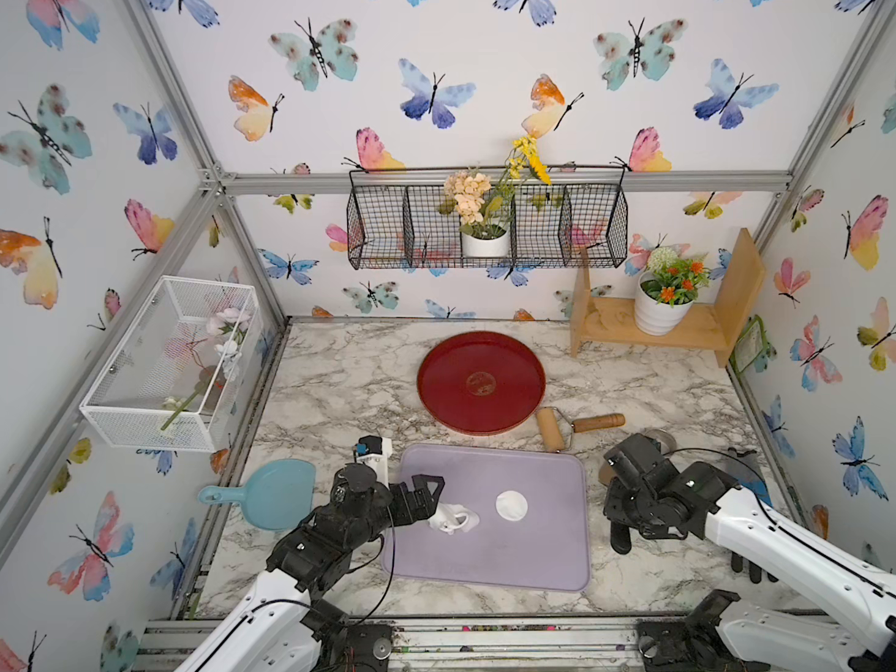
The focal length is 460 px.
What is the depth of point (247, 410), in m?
1.11
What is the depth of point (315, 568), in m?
0.56
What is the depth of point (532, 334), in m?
1.21
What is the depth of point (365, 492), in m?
0.61
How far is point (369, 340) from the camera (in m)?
1.20
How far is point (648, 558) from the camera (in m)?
0.85
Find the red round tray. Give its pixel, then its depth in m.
(479, 382), 1.105 m
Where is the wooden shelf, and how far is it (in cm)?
(612, 322), 113.0 cm
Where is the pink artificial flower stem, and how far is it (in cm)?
(233, 320), 77.2 cm
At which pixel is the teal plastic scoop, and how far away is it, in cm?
(274, 495), 92.1 cm
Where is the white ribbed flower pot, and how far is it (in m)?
(653, 318), 1.059 m
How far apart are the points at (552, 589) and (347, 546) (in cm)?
39.3
